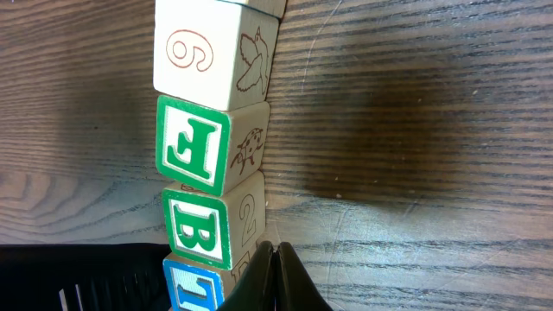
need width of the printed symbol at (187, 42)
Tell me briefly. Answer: Looks like 11 mm.
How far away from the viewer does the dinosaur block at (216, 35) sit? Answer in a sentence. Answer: The dinosaur block at (216, 35) sits about 80 mm away.
